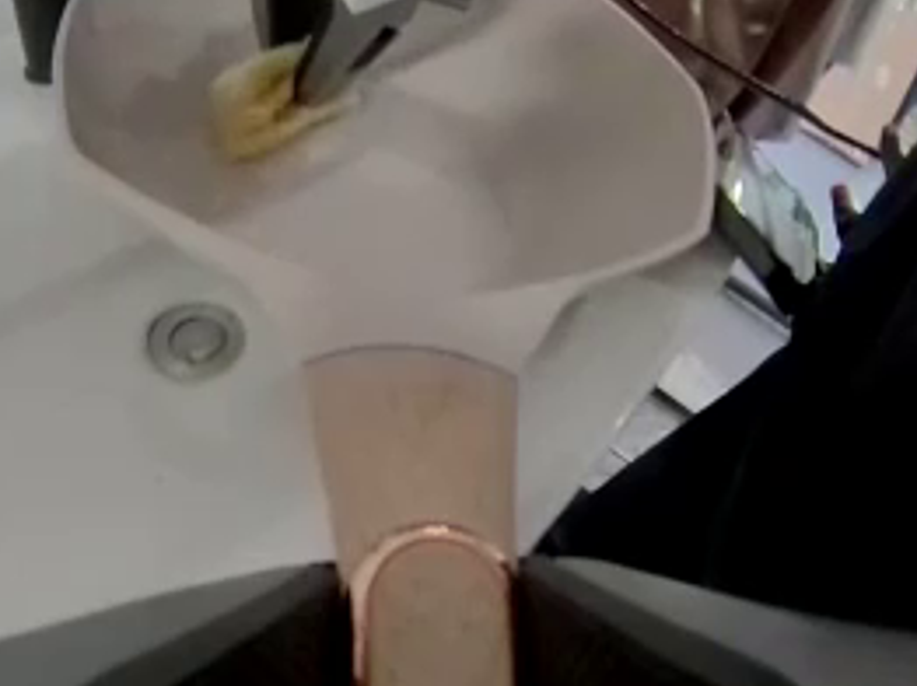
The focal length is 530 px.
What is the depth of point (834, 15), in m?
0.396
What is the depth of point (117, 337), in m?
0.271
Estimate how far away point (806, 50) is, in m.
0.429
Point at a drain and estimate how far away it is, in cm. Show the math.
Location: (190, 341)
Opposite edges: (145, 341), (243, 341)
Size in pixels = 243 - 145 = 98 px
Real size ≈ 5.6 cm
Distance from the camera = focal length · real size / size in pixels = 530 · 5.6 / 98 = 30.3 cm
